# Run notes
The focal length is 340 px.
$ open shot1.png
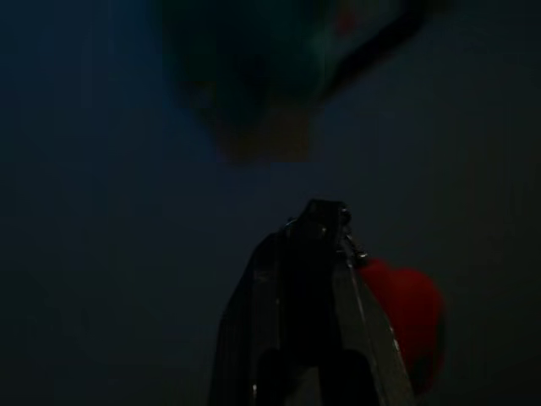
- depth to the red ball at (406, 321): 0.09 metres.
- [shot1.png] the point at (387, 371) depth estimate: 0.06 metres.
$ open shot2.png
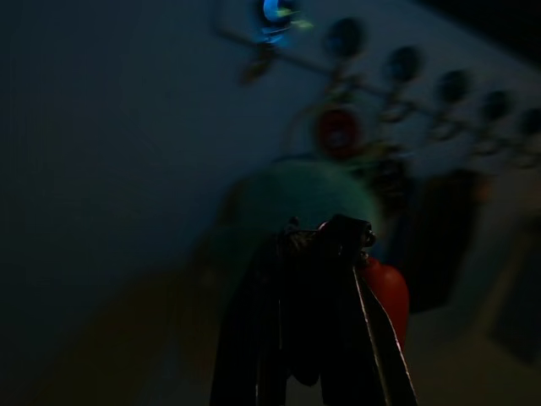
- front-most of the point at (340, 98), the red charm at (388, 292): The red charm at (388, 292).
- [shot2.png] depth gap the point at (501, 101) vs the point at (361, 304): 0.18 metres.
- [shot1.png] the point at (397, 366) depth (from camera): 0.06 metres.
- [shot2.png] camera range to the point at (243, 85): 0.18 metres.
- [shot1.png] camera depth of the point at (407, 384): 0.06 metres.
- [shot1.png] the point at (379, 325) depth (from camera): 0.07 metres.
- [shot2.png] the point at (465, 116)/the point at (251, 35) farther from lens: The point at (465, 116).
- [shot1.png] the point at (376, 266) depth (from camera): 0.10 metres.
